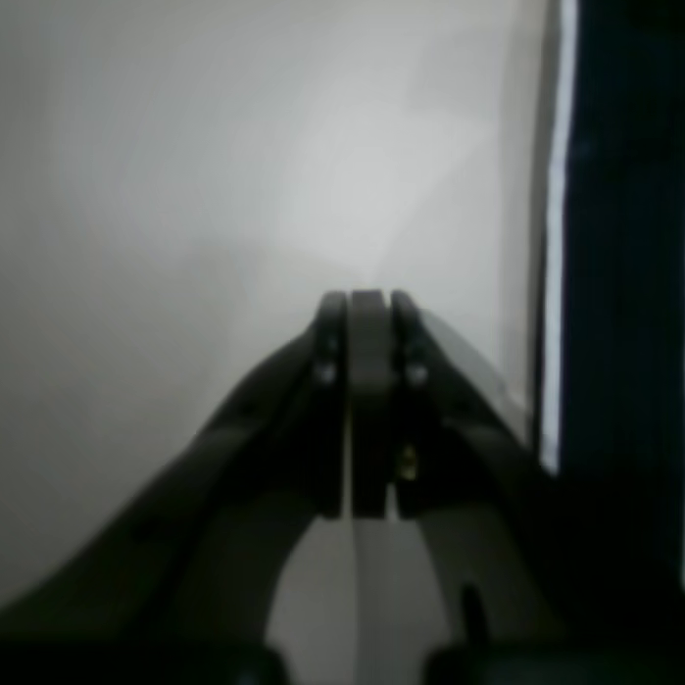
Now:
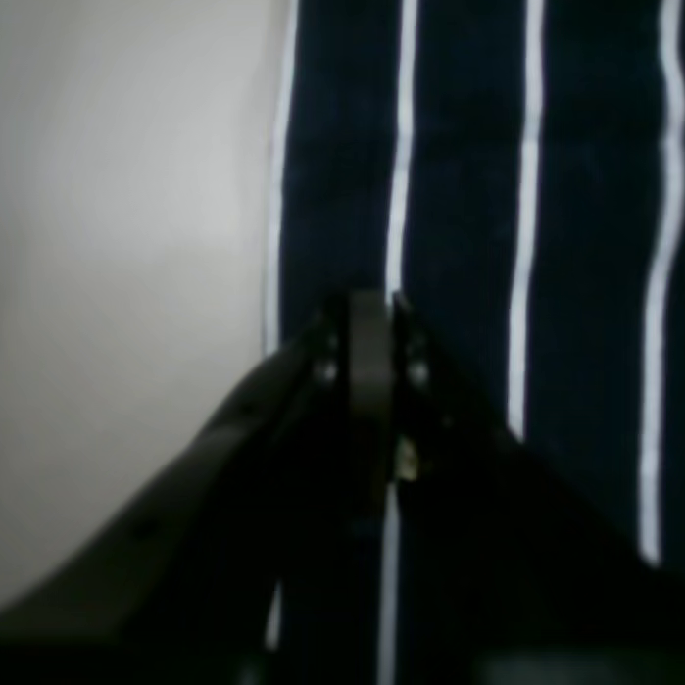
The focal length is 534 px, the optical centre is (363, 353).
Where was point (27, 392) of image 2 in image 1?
hidden
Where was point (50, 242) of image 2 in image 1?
[286, 233]
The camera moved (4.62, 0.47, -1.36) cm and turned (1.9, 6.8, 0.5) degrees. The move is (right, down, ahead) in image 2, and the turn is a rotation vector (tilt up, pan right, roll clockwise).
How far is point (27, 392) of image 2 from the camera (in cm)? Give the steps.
In image 1: hidden, so can't triangulate
Estimated depth ~ 13.4 cm
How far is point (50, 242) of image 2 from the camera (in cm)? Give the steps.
In image 1: (286, 233)
Lens distortion: small
Corrected for the turn = (286, 233) rotated by (-1.9, -6.8, -0.5) degrees = (220, 250)
Shift in x = 220 - 50 = 170 px
Pixels from centre = 220 - 363 = -143 px
Depth = (focal length * move right - pixels from centre * move ahead) / shift = (534 * 4.62 - (-143) * (-1.36)) / 170 = (2467.08 - 194.48) / 170 = 2272.6 / 170 = 13.4 cm
